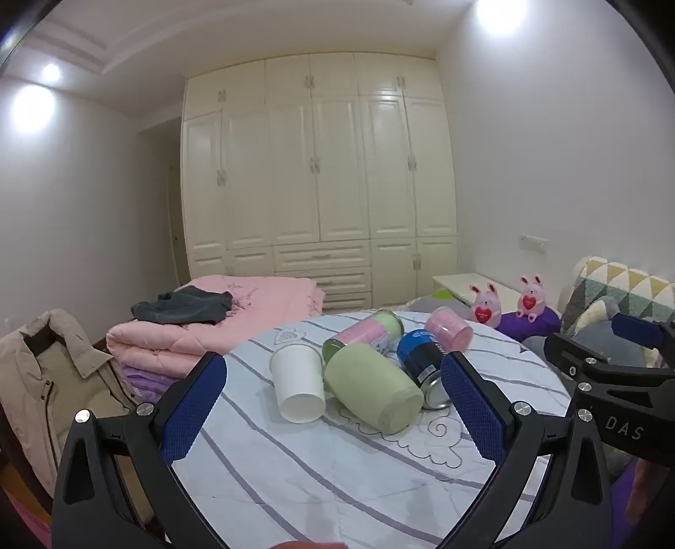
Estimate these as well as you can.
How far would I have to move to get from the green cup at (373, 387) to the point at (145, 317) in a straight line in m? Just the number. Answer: 1.07
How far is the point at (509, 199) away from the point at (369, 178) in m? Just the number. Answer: 1.07
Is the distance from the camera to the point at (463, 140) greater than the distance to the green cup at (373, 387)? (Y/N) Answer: Y
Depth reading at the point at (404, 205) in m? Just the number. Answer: 1.97
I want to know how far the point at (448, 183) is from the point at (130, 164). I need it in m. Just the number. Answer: 3.41
